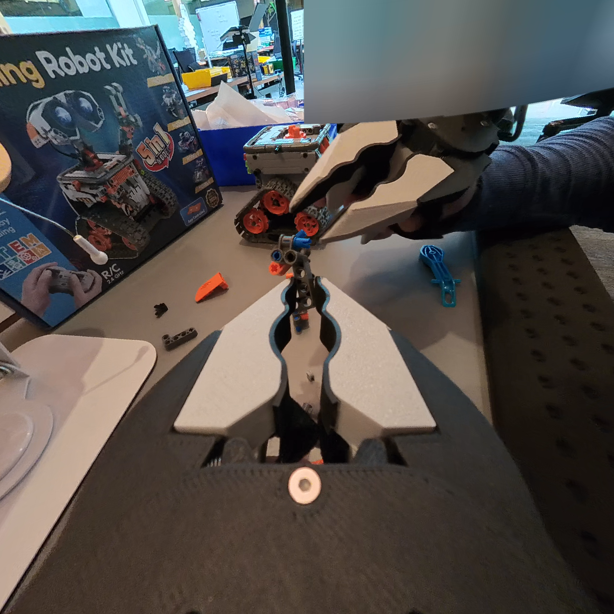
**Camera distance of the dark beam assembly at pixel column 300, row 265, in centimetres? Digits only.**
14.0

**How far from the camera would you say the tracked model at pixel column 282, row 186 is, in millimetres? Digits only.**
318

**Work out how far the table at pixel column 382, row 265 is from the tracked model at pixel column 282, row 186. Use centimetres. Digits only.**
15.7

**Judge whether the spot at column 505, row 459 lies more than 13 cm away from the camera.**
No.

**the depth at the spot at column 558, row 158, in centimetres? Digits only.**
25.2

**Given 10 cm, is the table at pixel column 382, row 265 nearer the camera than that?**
No.

